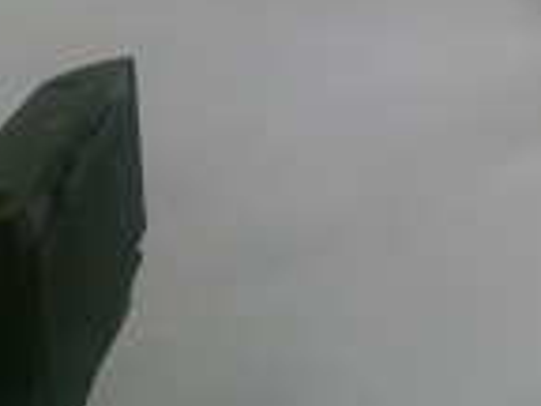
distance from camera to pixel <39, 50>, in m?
around 0.170 m
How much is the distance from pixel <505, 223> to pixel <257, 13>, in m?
around 0.072 m
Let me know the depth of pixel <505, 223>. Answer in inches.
around 6.6 in
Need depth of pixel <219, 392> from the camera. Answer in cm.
around 14.4 cm
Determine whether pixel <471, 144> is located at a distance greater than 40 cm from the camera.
no
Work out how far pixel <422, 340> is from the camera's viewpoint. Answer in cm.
around 15.4 cm
